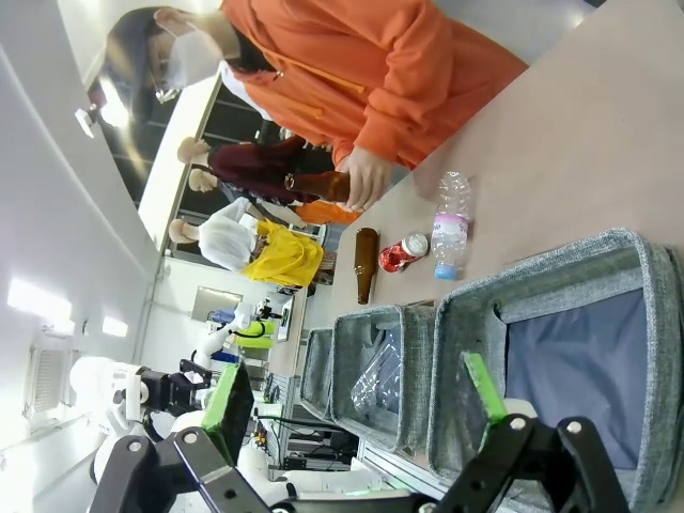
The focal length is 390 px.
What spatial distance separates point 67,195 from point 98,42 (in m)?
1.247

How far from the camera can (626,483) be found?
224mm

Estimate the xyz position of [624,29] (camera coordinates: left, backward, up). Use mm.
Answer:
(-324, -298, 268)

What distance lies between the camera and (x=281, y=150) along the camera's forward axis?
2.040m

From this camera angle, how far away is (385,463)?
3.114 feet

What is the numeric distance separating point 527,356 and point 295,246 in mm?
2228

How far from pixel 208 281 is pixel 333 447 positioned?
300.4cm

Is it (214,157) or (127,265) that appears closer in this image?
(214,157)

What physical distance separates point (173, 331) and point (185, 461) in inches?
193.92

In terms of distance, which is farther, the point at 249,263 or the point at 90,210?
the point at 90,210

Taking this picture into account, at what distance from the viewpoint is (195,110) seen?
4.045 meters

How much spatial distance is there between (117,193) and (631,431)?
393.4 centimetres

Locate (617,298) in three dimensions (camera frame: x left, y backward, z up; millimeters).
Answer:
(-254, -294, -33)

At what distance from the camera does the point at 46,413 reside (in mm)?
2084

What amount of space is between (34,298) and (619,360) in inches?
113.25

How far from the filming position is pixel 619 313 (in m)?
0.288

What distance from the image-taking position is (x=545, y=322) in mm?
386

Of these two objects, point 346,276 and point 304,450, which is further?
point 304,450

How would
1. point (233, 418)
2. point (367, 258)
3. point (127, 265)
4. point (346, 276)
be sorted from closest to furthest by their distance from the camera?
point (233, 418) → point (367, 258) → point (346, 276) → point (127, 265)

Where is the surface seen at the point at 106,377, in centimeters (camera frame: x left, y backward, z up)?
(43.7, -60.3, -21.1)

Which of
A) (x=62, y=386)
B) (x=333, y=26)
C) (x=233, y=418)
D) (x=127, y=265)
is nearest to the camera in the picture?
(x=233, y=418)

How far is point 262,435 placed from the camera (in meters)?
2.400

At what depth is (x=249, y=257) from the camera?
95.62 inches
